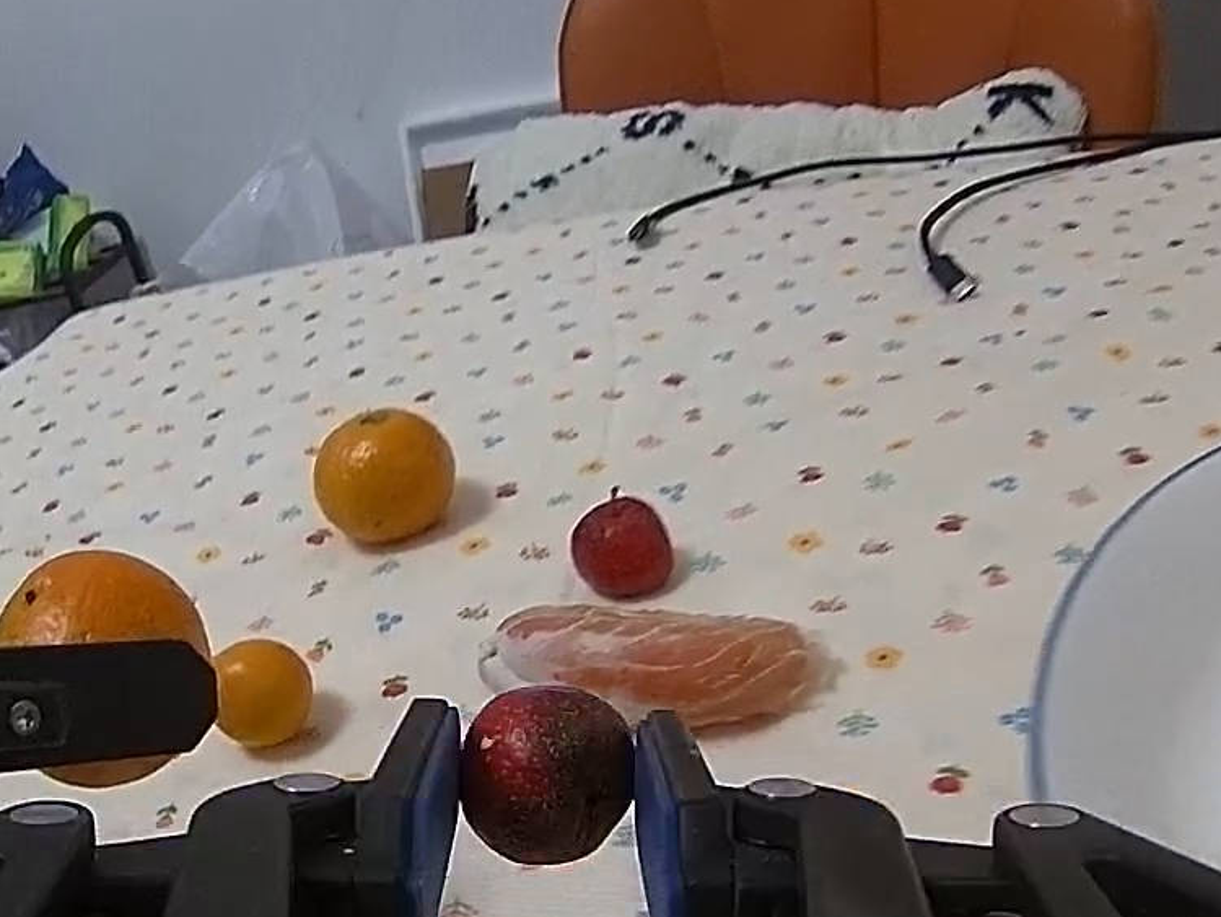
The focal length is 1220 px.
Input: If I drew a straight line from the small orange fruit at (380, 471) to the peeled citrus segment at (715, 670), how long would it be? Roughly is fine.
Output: Roughly 125 mm.
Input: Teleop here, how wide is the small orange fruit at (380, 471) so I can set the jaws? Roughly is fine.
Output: Roughly 39 mm.
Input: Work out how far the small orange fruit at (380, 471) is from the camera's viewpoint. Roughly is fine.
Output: Roughly 330 mm.
